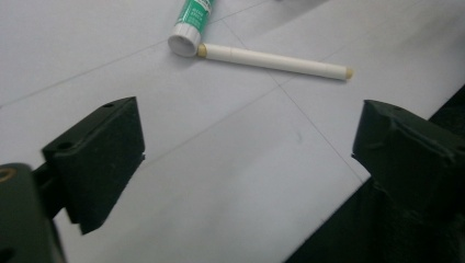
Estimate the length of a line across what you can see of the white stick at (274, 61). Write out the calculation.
True size ≈ 14.9 cm
Endpoints: (199, 49), (353, 74)
Size in pixels = √((353 − 199)² + (74 − 49)²) = 156 px
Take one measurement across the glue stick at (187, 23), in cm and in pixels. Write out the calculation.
True size ≈ 2.1 cm
Endpoints: (177, 20), (202, 29)
Size in pixels = √((202 − 177)² + (29 − 20)²) = 27 px
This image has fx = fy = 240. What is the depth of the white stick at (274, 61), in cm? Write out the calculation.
Depth = focal length × true size ÷ size in pixels = 240 × 14.9 ÷ 156 = 22.9 cm
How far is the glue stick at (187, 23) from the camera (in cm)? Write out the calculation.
Depth = focal length × true size ÷ size in pixels = 240 × 2.1 ÷ 27 = 18.7 cm
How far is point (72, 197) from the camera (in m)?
0.064
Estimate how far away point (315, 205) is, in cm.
17.8
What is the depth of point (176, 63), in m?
0.207
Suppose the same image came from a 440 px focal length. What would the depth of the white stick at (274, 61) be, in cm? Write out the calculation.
Depth = focal length × true size ÷ size in pixels = 440 × 14.9 ÷ 156 = 42.0 cm
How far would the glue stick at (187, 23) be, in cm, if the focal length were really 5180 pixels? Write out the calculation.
Depth = focal length × true size ÷ size in pixels = 5180 × 2.1 ÷ 27 = 402.9 cm
